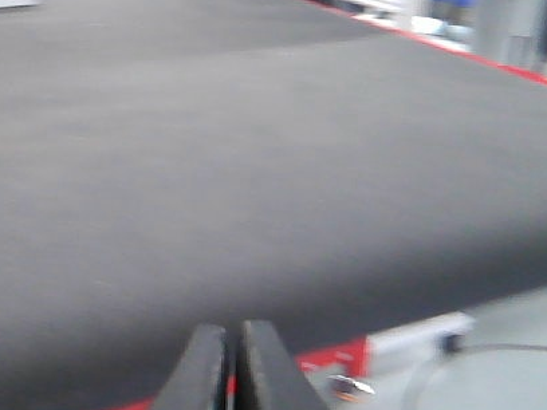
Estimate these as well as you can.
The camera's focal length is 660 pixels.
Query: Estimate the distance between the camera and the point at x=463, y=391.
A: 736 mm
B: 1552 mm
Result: B
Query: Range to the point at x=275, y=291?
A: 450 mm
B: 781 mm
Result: A
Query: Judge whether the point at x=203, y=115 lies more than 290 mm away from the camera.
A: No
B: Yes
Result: B
